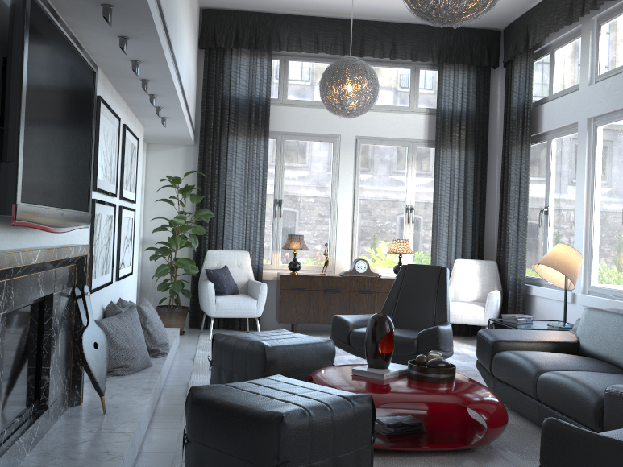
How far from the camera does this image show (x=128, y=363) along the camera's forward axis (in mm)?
4136

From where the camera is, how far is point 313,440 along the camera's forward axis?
103 inches

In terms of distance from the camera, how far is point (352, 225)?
25.0 feet

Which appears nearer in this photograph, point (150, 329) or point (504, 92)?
point (150, 329)

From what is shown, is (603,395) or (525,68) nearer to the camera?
(603,395)

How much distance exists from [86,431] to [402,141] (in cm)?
541

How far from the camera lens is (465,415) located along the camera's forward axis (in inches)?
155

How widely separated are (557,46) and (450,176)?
1.68 meters

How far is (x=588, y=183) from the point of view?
6.04 m

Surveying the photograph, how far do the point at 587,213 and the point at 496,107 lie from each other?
2.17 m

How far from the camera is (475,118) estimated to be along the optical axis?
25.1 ft

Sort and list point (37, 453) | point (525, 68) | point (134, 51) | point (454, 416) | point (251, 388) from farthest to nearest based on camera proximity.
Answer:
point (525, 68) → point (454, 416) → point (134, 51) → point (251, 388) → point (37, 453)

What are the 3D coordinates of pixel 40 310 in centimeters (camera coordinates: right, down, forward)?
(-111, 31, 291)

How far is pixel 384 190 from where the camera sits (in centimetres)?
767

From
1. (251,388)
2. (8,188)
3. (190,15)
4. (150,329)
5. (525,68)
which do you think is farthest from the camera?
(525,68)

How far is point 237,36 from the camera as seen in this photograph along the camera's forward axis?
23.9ft

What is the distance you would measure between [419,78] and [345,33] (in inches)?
37.5

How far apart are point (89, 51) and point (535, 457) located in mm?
2932

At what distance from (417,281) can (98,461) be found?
327 cm

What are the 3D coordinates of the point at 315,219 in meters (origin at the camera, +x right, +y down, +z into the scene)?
(0.04, -0.15, 7.58)

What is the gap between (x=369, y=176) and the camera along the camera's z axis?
25.1 ft

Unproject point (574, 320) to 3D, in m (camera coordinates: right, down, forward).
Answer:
(2.23, 0.74, 6.13)
